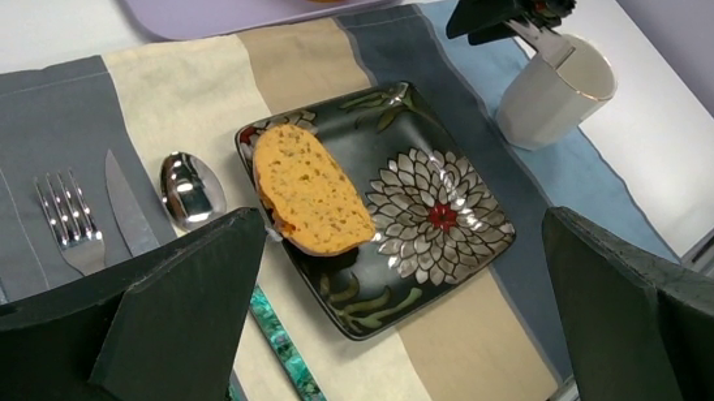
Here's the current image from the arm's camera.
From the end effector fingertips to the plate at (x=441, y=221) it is 306 mm.
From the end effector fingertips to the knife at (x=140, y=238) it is 275 mm.
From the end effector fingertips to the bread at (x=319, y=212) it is 233 mm.
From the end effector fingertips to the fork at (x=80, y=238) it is 286 mm.
